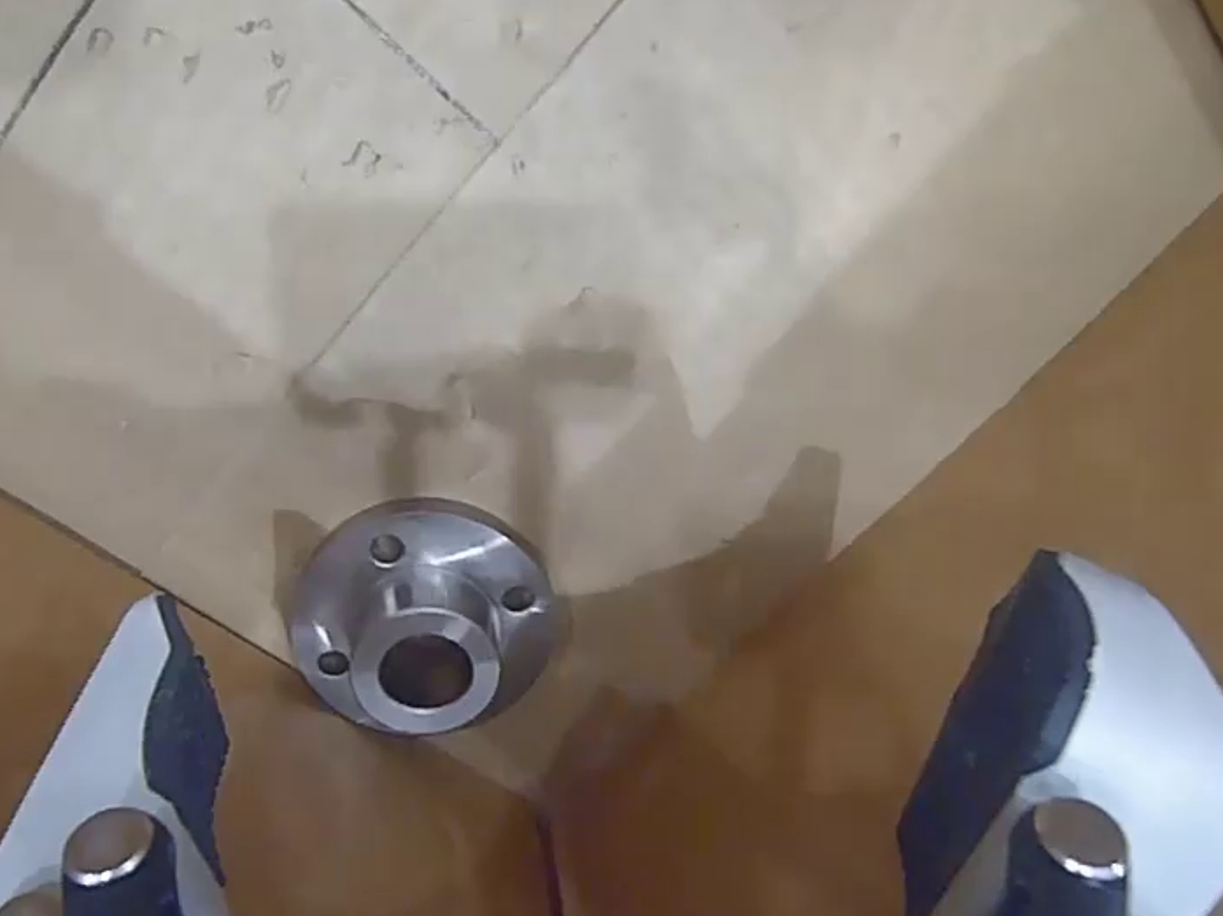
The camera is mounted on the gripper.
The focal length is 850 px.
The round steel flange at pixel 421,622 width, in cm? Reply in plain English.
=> A grasp on the round steel flange at pixel 421,622 requires a jaw opening of about 6.3 cm.
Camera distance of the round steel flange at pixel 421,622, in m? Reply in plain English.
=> Measured from the camera, the round steel flange at pixel 421,622 is 0.201 m away.
